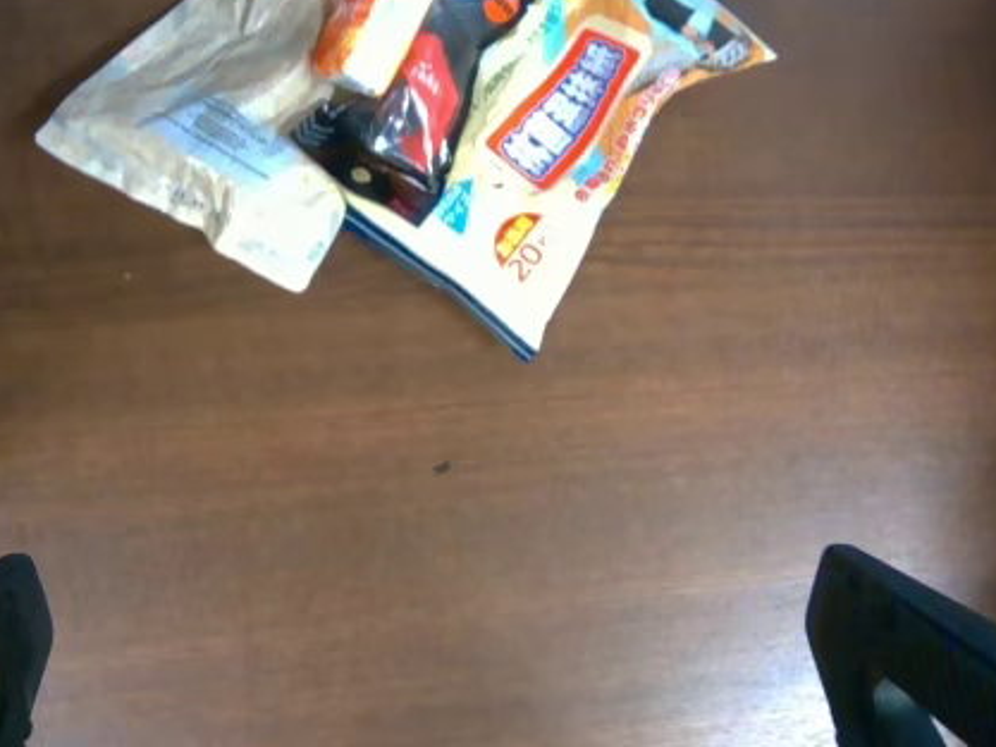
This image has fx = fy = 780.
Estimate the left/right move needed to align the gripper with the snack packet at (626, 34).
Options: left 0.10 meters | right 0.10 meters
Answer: right 0.10 meters
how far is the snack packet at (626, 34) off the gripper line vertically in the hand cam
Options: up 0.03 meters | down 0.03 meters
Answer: up 0.03 meters
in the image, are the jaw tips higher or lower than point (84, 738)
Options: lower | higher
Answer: higher
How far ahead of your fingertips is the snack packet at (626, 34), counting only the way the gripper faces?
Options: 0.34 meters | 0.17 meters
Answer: 0.34 meters
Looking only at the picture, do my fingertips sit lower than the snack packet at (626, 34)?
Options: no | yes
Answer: yes
